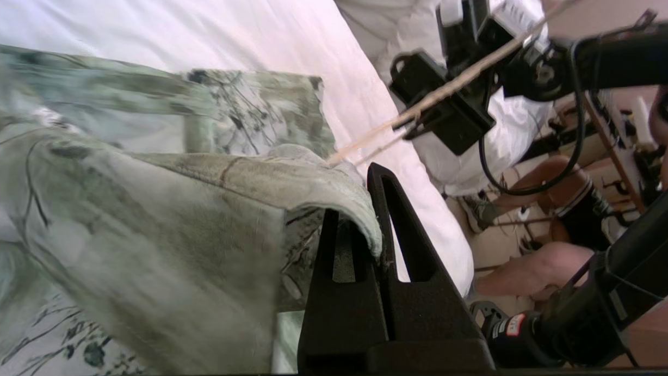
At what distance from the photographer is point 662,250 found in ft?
1.313

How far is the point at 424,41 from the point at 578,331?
2.395ft

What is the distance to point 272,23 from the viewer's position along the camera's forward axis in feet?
1.627

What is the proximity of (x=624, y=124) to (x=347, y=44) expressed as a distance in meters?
0.993

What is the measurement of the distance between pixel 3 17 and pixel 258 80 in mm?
223

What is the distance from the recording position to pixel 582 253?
1.134 m

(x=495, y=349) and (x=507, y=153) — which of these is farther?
(x=507, y=153)

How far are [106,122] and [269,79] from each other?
20.0 centimetres

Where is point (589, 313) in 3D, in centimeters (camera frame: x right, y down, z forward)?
(33.2, 16.3, 45.8)

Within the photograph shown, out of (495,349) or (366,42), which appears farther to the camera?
(366,42)

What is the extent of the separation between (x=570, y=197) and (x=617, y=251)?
4.004 ft

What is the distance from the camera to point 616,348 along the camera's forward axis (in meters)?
0.441

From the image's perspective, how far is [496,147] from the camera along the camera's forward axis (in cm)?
100.7

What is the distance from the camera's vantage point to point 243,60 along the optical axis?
1.454ft

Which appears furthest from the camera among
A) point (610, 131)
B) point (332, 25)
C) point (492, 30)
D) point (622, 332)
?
point (610, 131)

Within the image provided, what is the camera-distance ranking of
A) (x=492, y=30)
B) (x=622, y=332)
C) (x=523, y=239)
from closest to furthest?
(x=492, y=30) → (x=622, y=332) → (x=523, y=239)

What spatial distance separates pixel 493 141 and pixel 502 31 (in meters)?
0.770

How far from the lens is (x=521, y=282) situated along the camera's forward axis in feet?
4.023

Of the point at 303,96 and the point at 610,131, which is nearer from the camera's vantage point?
the point at 303,96

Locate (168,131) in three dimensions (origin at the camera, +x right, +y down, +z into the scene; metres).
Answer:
(-0.147, -0.049, 0.311)

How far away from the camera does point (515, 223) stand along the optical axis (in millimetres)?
2080

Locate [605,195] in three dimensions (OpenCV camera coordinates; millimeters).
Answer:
(1068, 30, 1392)

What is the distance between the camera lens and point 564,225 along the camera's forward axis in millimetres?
1430
